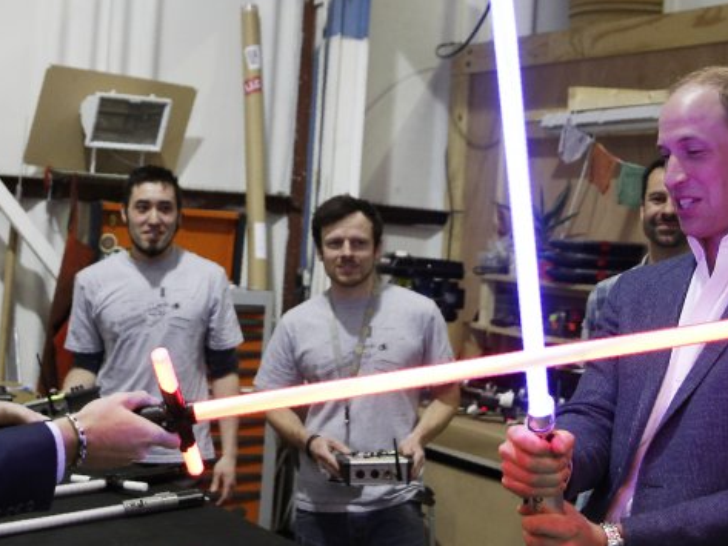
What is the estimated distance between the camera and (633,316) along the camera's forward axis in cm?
202

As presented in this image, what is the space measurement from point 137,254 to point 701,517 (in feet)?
9.67

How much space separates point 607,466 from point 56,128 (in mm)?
3698

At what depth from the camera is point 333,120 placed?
5902 mm

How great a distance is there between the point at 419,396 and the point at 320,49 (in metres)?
2.09

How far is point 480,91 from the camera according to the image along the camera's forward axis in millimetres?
6415

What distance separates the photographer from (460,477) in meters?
4.90

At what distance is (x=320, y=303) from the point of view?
4.04 meters

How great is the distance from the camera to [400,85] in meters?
6.43

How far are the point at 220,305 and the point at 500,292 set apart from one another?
2154mm

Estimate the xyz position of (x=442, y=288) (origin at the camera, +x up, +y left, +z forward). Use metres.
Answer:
(-0.07, -0.35, 5.39)

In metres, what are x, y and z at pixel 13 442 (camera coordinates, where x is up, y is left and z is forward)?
(-0.24, 0.50, 1.63)

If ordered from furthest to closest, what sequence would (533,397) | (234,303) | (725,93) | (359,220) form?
1. (234,303)
2. (359,220)
3. (725,93)
4. (533,397)

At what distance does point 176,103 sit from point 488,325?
1900mm

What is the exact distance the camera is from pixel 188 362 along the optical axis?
4.20 m

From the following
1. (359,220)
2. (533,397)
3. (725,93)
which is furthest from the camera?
(359,220)

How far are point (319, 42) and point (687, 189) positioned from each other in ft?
14.2

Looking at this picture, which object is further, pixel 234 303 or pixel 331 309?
pixel 234 303

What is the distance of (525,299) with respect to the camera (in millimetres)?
1318

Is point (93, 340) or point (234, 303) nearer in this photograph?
point (93, 340)

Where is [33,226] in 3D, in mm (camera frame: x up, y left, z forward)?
(204, 1466, 5048)

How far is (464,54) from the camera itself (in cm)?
645

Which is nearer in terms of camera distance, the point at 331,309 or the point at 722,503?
the point at 722,503
